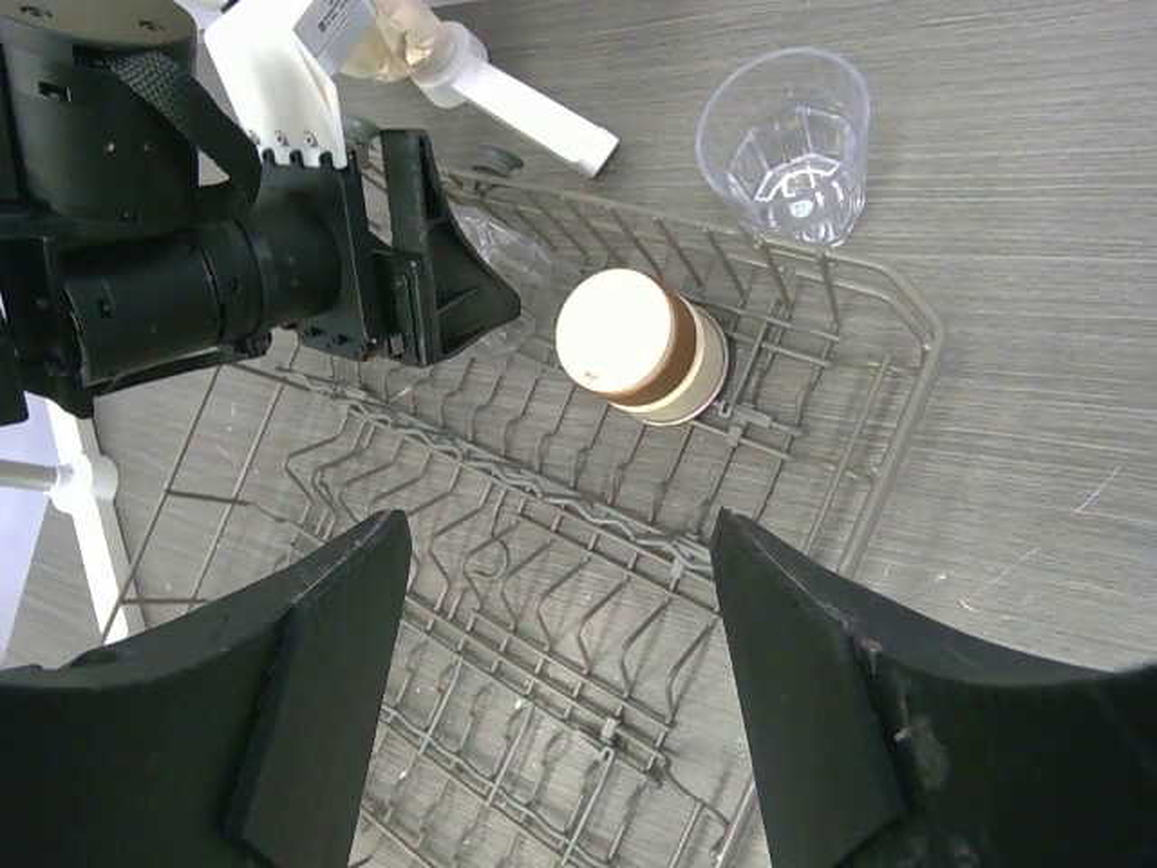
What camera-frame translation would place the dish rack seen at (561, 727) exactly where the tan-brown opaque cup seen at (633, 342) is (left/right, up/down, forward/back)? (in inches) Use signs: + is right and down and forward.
(1.5, -8.9, -3.1)
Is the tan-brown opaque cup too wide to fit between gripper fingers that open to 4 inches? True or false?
False.
